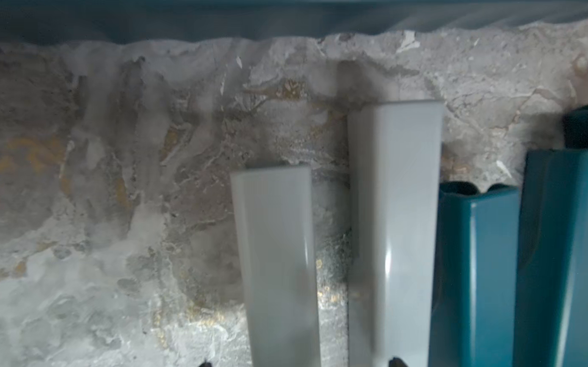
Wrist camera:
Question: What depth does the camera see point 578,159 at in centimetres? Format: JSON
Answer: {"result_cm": 12.2}

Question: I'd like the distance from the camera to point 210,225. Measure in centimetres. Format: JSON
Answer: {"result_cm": 12.5}

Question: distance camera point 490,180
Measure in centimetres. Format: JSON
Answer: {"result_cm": 14.8}

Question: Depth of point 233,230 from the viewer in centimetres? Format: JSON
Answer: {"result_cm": 12.7}

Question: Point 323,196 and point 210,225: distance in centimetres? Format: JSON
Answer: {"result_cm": 5.2}

